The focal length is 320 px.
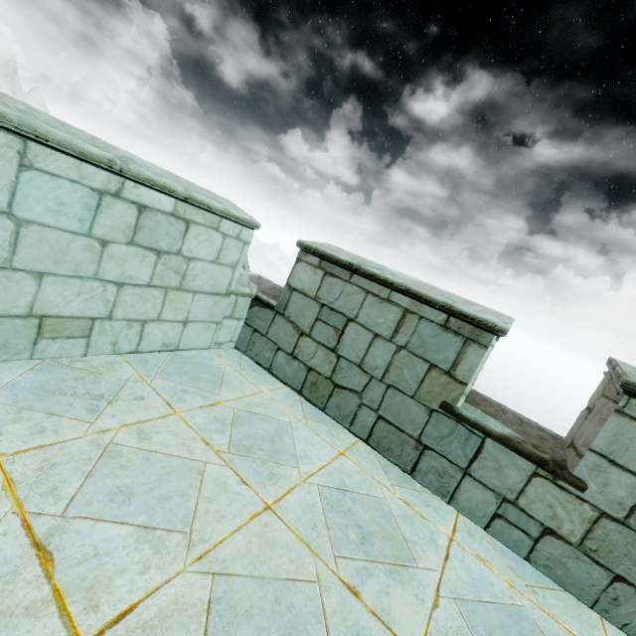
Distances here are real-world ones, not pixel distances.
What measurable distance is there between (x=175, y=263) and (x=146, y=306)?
49cm

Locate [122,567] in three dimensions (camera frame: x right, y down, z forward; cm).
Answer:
(-88, 112, 143)

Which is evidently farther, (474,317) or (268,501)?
(474,317)

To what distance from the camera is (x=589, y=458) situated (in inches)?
94.4

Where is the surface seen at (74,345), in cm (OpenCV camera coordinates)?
(-206, 23, 268)

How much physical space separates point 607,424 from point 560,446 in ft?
1.76

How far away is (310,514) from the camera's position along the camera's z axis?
215 cm

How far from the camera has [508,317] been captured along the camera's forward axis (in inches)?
122

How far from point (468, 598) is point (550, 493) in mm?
1086

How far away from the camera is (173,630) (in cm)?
130

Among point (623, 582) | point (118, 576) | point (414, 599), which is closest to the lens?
point (118, 576)

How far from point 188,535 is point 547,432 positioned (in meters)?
3.08

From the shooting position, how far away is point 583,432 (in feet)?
8.43

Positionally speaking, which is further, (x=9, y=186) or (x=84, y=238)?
(x=84, y=238)

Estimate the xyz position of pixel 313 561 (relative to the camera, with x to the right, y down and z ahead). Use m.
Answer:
(-0.03, 1.40, 1.83)

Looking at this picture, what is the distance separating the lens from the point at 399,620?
171 centimetres

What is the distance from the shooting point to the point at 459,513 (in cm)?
283

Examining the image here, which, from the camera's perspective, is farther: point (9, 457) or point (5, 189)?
point (5, 189)

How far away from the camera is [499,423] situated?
2.83m

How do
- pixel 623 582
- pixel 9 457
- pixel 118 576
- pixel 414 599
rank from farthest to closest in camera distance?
pixel 623 582, pixel 414 599, pixel 9 457, pixel 118 576

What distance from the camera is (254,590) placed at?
156 cm

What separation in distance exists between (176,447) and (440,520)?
86.2 inches

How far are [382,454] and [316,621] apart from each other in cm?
180
